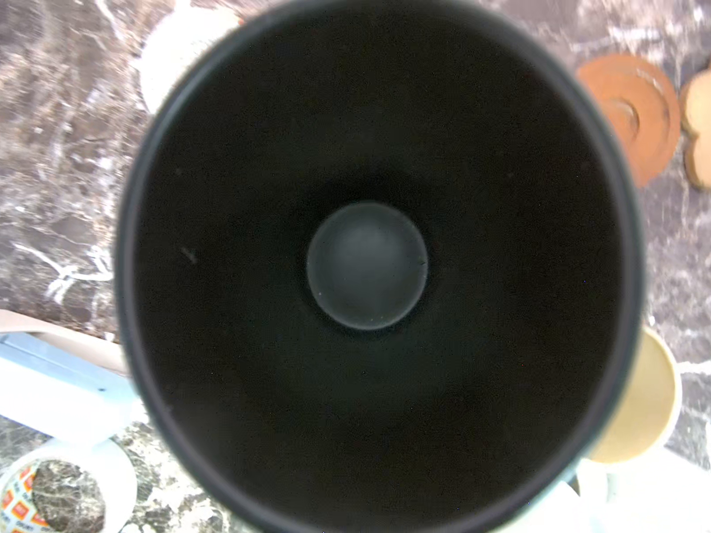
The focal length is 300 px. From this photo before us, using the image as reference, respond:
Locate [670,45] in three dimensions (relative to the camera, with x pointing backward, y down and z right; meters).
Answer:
(-0.272, -0.184, 0.281)

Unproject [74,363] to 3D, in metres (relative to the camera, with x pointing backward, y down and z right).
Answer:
(-0.204, 0.063, -0.196)

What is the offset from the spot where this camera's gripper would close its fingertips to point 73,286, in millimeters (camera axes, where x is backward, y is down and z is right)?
(-148, -35, -230)

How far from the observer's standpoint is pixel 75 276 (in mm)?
242

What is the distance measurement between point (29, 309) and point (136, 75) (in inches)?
7.90

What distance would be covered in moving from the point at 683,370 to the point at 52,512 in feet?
1.85

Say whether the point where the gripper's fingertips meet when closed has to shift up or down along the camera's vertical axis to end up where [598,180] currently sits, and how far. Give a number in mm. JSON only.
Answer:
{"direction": "up", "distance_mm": 64}

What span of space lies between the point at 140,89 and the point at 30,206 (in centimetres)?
12.7

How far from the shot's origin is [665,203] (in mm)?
275

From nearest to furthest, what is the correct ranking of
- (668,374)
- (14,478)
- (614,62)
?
(668,374), (14,478), (614,62)

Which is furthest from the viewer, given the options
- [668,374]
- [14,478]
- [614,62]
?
[614,62]

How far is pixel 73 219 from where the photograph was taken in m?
0.24

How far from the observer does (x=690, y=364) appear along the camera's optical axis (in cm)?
28.0

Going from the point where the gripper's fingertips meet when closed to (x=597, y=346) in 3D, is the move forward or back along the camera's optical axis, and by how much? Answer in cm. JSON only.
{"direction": "back", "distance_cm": 4.2}

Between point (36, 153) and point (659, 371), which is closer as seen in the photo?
point (659, 371)

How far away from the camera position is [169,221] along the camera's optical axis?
0.06m

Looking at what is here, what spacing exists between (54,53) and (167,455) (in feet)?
1.06

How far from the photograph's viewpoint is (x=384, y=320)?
144 millimetres

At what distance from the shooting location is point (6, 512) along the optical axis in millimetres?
222

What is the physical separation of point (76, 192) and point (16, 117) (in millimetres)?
73

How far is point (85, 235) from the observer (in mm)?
242

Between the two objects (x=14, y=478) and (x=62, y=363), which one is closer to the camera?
(x=62, y=363)

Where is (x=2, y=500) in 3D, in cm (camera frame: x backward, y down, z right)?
(-21.8, 16.5, -26.6)

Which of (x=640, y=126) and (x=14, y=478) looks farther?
(x=640, y=126)

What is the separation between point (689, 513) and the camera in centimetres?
18.1

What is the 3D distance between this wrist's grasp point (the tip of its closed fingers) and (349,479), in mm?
33

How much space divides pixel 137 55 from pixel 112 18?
0.04 m
